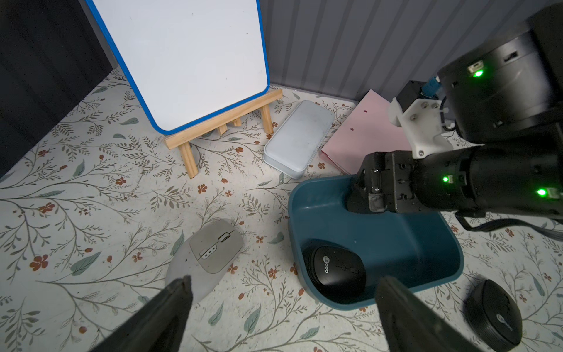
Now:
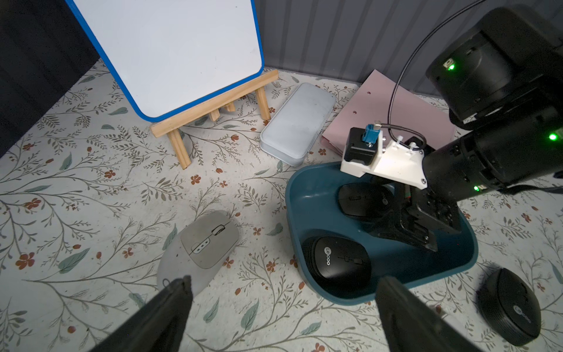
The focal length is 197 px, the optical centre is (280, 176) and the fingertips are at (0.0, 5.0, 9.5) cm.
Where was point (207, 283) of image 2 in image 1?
[212, 288]
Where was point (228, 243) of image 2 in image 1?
[233, 249]
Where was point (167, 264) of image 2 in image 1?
[176, 268]
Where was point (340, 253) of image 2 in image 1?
[338, 262]
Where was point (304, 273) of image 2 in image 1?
[305, 280]
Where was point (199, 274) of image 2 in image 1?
[206, 278]
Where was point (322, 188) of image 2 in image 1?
[321, 200]
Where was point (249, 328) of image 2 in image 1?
[251, 332]
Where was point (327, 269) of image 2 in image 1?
[325, 277]
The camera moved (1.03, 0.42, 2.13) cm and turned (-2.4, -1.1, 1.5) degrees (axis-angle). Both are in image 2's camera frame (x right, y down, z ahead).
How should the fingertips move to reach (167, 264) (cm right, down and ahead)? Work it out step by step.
Match in image 1: (176, 268)
Lens distortion: small
Corrected for the turn = (176, 268) rotated by (2.4, 1.1, -1.5) degrees = (185, 260)
Parallax in x = 185 − 167 = 18 px
Pixels from centre = 185 − 280 = -95 px
Depth = (focal length × move right − pixels from centre × move ahead) ÷ parallax = (197 × 1.03 − (-95) × 2.13) ÷ 18 = (202.91 − (-202.35)) ÷ 18 = 405.26 ÷ 18 = 22.5 cm
Right of the camera ≈ -12.9 cm
Down from the camera ≈ 9.4 cm
From the fingertips = (right, down, depth) − fingertips = (-12.9, 9.4, 22.5) − (0.0, 5.0, 9.5) = (-12.9, 4.4, 13.0) cm
Is that point where the fingertips would close? no
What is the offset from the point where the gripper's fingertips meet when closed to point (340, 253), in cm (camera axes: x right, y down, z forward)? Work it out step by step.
Match in image 1: (338, 262)
Lens distortion: small
Corrected for the turn = (338, 262) rotated by (2.4, 1.1, -1.5) degrees = (343, 251)
Parallax in x = 343 − 340 = 3 px, too small to triangulate
Depth ≈ 25.8 cm
Right of the camera ≈ 7.8 cm
Down from the camera ≈ 9.5 cm
From the fingertips = (right, down, depth) − fingertips = (7.8, 9.5, 25.8) − (0.0, 5.0, 9.5) = (7.8, 4.5, 16.3) cm
Is that point where the fingertips would close? no
